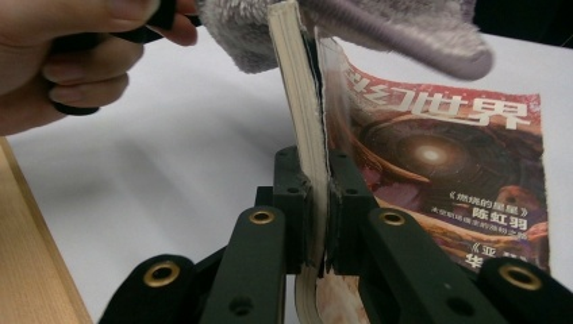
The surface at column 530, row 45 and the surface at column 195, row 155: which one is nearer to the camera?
The surface at column 195, row 155

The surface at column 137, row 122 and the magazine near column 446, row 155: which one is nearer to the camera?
The magazine near column 446, row 155

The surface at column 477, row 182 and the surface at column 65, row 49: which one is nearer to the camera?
The surface at column 65, row 49

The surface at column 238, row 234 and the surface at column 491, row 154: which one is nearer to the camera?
The surface at column 238, row 234

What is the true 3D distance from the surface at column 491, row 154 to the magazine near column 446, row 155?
3.1 centimetres

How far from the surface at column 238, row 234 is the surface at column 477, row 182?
17.9 centimetres

